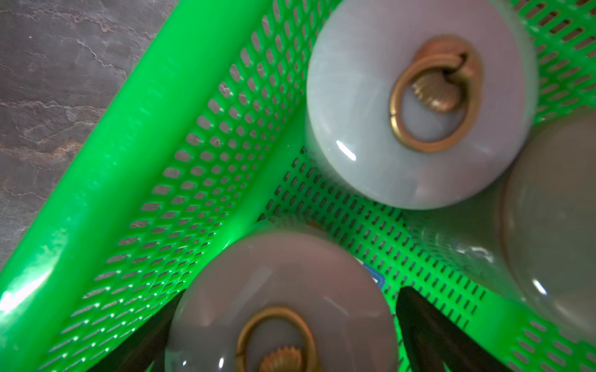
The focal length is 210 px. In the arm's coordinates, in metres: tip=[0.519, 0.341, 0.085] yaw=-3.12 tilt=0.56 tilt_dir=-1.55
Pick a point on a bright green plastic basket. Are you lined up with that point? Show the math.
Bright green plastic basket: at (106, 167)
Spot straight below the gripper: (295, 301)
Gap right in the picture ~ -0.059 m
Gap up in the picture ~ 0.052 m
Picture right, in the arm's axes = (cos(yaw), sin(yaw)) = (cos(-3.12), sin(-3.12)) = (-1.000, -0.022)
Picture up, in the arm's axes = (-sin(yaw), cos(yaw)) = (0.022, -1.000)
Move = gap right * picture right + gap up * picture up = -0.059 * (-1.000, -0.022) + 0.052 * (0.022, -1.000) = (0.060, -0.051) m
Target = tip + move = (0.519, 0.341) + (0.060, -0.051) = (0.579, 0.290) m
Distance to move = sqrt(0.060**2 + (-0.051)**2) = 0.079 m
Lined up (within 0.02 m)? 0.079 >= 0.02, so no
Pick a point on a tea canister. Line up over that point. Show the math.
Tea canister: at (280, 290)
Spot straight below the gripper: (295, 301)
Gap right in the picture ~ -0.005 m
Gap up in the picture ~ 0.016 m
Picture right, in the arm's axes = (cos(yaw), sin(yaw)) = (cos(-3.12), sin(-3.12)) = (-1.000, -0.022)
Picture up, in the arm's axes = (-sin(yaw), cos(yaw)) = (0.022, -1.000)
Move = gap right * picture right + gap up * picture up = -0.005 * (-1.000, -0.022) + 0.016 * (0.022, -1.000) = (0.005, -0.016) m
Target = tip + move = (0.519, 0.341) + (0.005, -0.016) = (0.524, 0.325) m
Distance to move = sqrt(0.005**2 + (-0.016)**2) = 0.017 m
Already lined up (within 0.02 m)? 0.017 < 0.02, so yes
